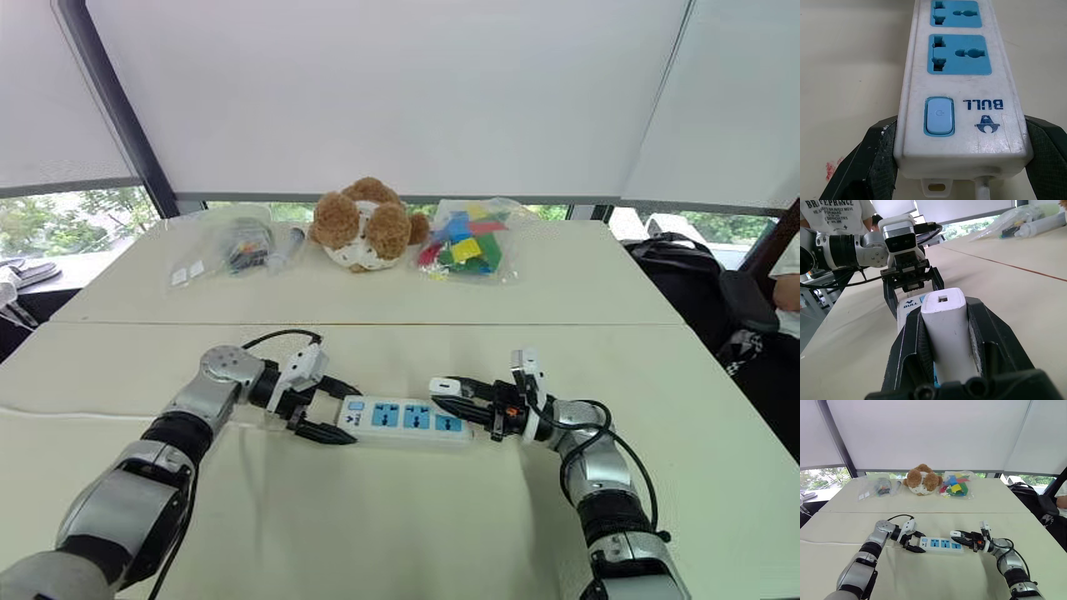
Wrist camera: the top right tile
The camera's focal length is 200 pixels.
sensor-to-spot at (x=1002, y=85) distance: 9.3 centimeters
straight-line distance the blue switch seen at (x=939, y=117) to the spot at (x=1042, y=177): 4.6 centimeters
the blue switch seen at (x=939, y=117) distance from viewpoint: 8.3 centimeters
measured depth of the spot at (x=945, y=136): 7.8 centimeters
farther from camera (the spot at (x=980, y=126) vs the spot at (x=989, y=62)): the spot at (x=989, y=62)
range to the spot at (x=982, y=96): 8.9 centimeters
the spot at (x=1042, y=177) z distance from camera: 6.9 centimeters
